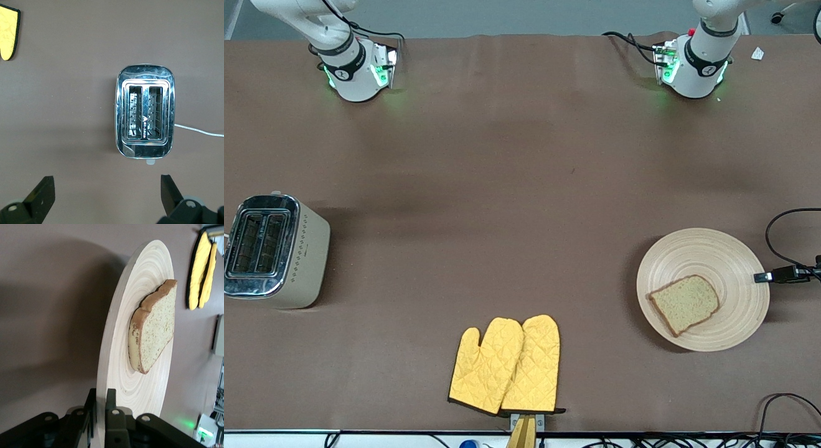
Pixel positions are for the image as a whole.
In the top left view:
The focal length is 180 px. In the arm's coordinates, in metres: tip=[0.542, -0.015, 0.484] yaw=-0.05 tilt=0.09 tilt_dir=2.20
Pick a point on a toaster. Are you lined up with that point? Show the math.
Toaster: pixel (145, 119)
Where the gripper would land: (120, 129)
Gap right in the picture ≈ 0.064 m
Gap up in the picture ≈ 0.028 m
Picture right, in the arm's axes = (cos(yaw), sin(yaw)) = (cos(-0.05), sin(-0.05)) = (0.999, -0.050)
Picture up, in the arm's axes = (-sin(yaw), cos(yaw)) = (0.050, 0.999)
Move = gap right · picture right + gap up · picture up = 0.064 · (0.999, -0.050) + 0.028 · (0.050, 0.999) = (0.065, 0.025) m
Target = tip + move = (0.542, -0.015) + (0.065, 0.025) = (0.607, 0.010) m
Length of the move = √(0.065² + 0.025²) = 0.070 m
Lined up (within 0.02 m)? 0.070 ≥ 0.02, so no
